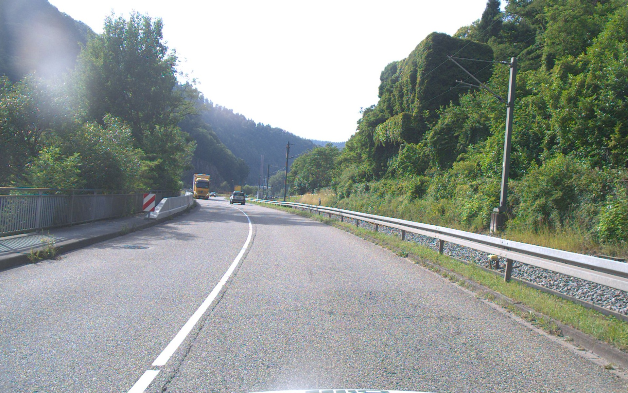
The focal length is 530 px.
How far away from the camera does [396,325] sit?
20.8ft

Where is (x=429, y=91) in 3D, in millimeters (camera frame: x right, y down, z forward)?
(10309, -9084, 49405)

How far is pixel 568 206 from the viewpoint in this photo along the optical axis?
19.5m

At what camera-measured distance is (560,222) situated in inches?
779

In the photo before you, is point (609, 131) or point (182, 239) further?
point (609, 131)

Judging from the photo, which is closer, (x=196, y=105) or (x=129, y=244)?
(x=129, y=244)

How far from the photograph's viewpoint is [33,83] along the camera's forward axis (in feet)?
72.7

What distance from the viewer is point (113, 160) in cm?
2176

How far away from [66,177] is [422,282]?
1216cm

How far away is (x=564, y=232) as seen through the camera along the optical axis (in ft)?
58.2

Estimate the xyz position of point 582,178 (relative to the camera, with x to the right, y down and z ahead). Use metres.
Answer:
(9.42, -0.49, 18.88)

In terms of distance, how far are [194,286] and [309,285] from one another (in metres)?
1.93

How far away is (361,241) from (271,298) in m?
10.6

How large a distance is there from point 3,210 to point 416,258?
10.1 m

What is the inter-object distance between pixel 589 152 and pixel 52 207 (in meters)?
20.4

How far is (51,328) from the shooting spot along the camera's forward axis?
5850 mm

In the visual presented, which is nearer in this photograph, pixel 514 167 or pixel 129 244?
pixel 129 244

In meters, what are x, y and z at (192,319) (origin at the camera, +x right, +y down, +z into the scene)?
(-1.54, 1.46, 6.42)

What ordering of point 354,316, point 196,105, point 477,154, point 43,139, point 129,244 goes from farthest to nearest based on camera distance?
point 196,105
point 477,154
point 43,139
point 129,244
point 354,316

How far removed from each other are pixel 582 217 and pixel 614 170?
1.95 metres

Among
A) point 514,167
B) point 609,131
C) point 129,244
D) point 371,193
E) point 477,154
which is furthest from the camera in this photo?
point 371,193

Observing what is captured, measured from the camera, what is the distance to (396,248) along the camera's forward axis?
49.6 ft

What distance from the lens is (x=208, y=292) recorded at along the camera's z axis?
8.13 m
